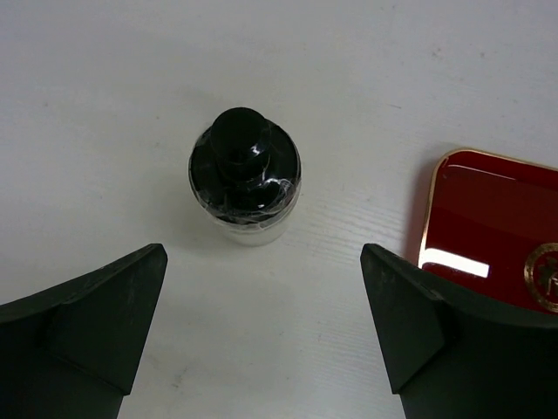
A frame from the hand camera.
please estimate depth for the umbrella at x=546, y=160 I can't tell, because I don't see any umbrella.
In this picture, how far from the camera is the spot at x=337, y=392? Roughly 10.0 inches.
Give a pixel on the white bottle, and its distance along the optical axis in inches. x=246, y=179, 6.2 inches
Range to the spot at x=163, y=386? That's 10.0 inches.
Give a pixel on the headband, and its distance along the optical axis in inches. I can't spot any headband.
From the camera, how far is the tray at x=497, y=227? Its depth is about 10.9 inches.
